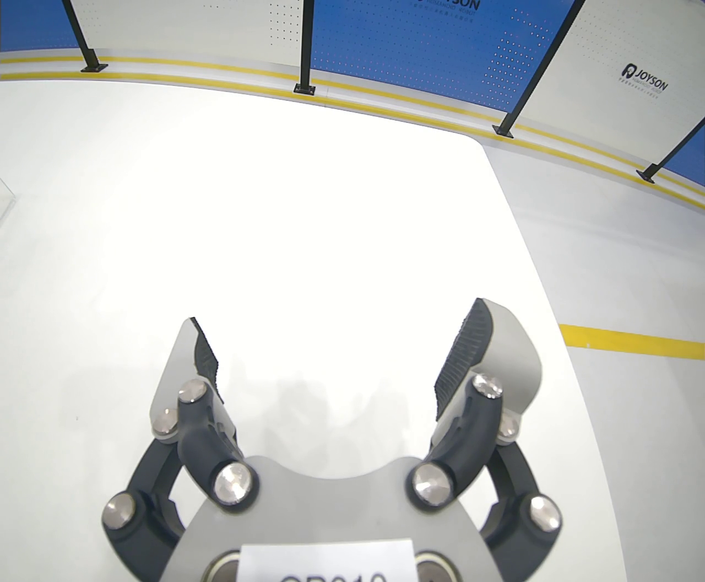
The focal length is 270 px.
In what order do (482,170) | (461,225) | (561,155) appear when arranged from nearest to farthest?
(461,225)
(482,170)
(561,155)

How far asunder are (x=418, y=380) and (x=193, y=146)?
1.167ft

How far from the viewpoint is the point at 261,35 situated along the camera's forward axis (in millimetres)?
1270

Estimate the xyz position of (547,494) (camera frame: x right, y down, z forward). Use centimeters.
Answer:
(13.9, 14.4, 17.2)

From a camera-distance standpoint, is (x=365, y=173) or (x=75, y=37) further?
(x=75, y=37)

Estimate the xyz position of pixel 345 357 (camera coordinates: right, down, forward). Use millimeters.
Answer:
(0, 56, 205)

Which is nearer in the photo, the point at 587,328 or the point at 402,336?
the point at 402,336

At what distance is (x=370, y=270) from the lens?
25.5cm

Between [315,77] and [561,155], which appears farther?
[561,155]

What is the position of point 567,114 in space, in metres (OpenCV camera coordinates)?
(1.584, -1.207, 1.777)

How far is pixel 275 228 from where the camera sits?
0.266 metres

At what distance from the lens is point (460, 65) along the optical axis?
1.518 metres

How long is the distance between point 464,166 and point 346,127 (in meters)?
0.183

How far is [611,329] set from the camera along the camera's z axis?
1.181 meters

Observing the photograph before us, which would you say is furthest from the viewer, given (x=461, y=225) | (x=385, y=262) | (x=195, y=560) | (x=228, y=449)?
(x=461, y=225)

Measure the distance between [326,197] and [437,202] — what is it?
13.8 cm

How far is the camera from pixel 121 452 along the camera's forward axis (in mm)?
152

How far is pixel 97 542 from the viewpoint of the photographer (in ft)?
0.414

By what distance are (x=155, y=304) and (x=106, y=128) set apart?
0.277 m

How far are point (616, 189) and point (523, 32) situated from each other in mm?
1378

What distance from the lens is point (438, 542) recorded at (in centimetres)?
5.1

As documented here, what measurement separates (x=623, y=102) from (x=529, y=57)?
841mm

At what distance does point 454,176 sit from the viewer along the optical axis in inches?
14.54
